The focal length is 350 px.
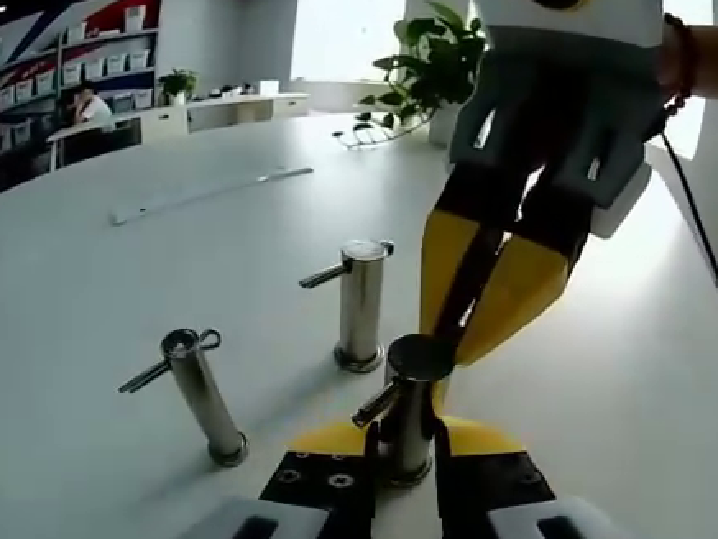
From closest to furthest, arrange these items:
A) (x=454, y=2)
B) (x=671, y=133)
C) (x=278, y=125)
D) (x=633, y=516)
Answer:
(x=633, y=516)
(x=278, y=125)
(x=671, y=133)
(x=454, y=2)

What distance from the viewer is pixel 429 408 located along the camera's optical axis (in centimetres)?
9.8

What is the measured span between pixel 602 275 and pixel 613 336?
0.102m

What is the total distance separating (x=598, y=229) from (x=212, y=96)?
401.5 cm

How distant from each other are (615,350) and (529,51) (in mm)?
195

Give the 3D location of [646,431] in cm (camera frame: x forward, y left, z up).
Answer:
(12.6, -15.3, -9.0)

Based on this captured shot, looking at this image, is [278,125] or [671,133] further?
[671,133]

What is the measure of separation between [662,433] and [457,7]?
9.673 feet

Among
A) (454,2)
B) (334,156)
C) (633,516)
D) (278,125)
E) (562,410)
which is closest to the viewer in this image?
(633,516)

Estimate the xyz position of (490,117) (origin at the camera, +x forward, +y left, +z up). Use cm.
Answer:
(12.5, -5.2, 6.2)

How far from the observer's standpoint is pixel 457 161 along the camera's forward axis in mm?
125

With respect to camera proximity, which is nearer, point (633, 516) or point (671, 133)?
point (633, 516)

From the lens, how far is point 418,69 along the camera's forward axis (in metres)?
0.642

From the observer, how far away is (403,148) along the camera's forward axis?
69.7 cm

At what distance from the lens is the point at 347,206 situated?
1.252ft

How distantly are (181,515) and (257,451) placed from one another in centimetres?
4.6

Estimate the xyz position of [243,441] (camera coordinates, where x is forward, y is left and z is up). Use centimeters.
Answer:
(13.1, 5.1, -7.3)

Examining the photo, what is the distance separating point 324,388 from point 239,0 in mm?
6292

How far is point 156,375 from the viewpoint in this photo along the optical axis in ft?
0.298

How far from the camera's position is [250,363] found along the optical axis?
0.577 ft

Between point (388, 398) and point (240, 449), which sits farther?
point (240, 449)

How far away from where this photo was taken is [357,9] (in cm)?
291.2

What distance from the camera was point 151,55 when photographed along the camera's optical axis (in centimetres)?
371.0
